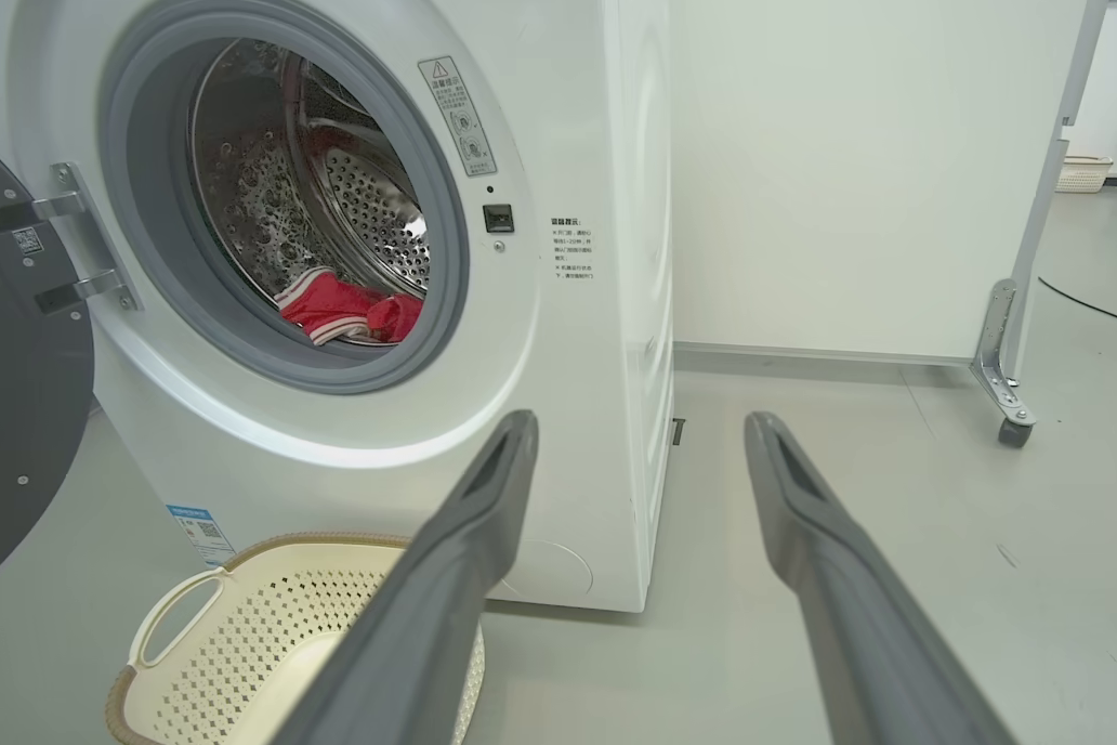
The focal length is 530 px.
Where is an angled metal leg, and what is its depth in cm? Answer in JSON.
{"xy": [1016, 426], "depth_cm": 83.4}
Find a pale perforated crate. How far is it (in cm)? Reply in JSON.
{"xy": [199, 705], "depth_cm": 47.9}
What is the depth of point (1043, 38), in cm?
68.3
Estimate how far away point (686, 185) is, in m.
0.877
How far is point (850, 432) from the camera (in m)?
0.921
